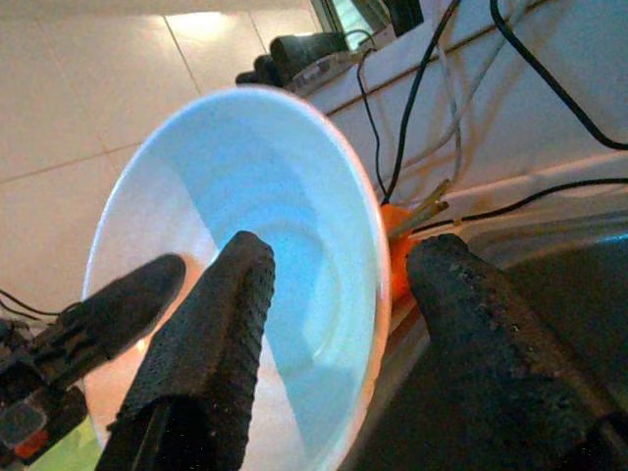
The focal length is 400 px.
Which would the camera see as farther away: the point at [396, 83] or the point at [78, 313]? The point at [396, 83]
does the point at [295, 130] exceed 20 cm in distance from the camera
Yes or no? No
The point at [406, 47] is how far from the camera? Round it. 43 cm
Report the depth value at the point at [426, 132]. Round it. 48 cm
